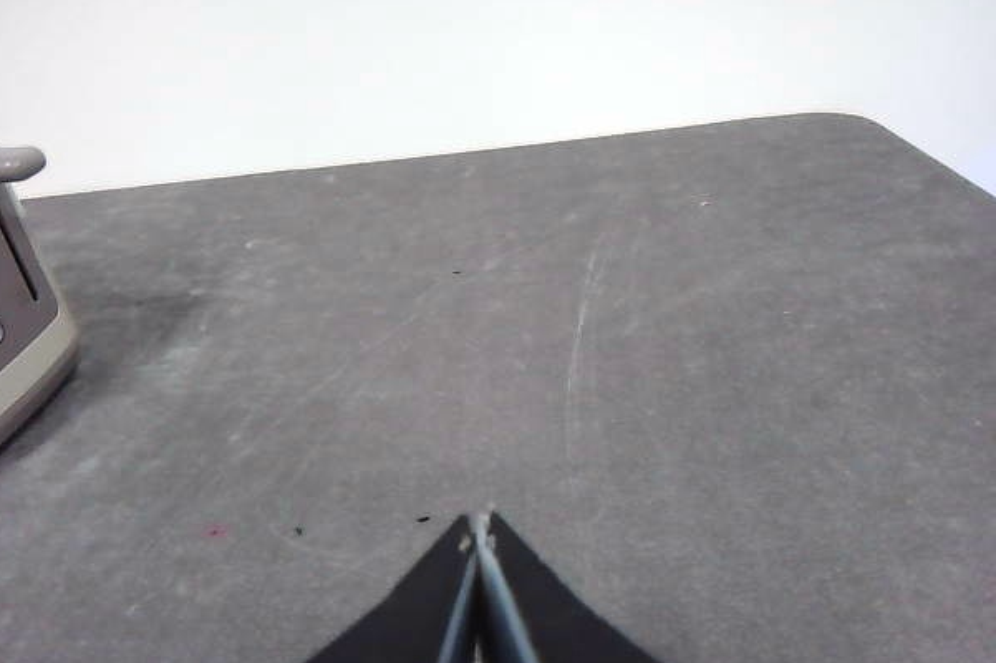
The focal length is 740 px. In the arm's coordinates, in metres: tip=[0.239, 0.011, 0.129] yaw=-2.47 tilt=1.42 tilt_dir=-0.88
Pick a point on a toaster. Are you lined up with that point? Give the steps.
Toaster: pixel (7, 342)
Going straight down, the gripper lands: below the image
Offset right in the image ≈ -0.239 m
Offset up in the image ≈ 0.241 m
Image right, in the arm's axes = (cos(yaw), sin(yaw)) = (cos(-2.47), sin(-2.47)) = (-0.783, -0.622)
Image up, in the arm's axes = (-sin(yaw), cos(yaw)) = (0.622, -0.783)
Move = offset right · image right + offset up · image up = -0.239 · (-0.783, -0.622) + 0.241 · (0.622, -0.783) = (0.337, -0.040) m
New position = tip + move = (0.239, 0.011) + (0.337, -0.040) = (0.576, -0.029) m
Distance to move = √(0.337² + (-0.040)²) = 0.339 m
Lined up (within 0.02 m)? 0.339 ≥ 0.02, so no
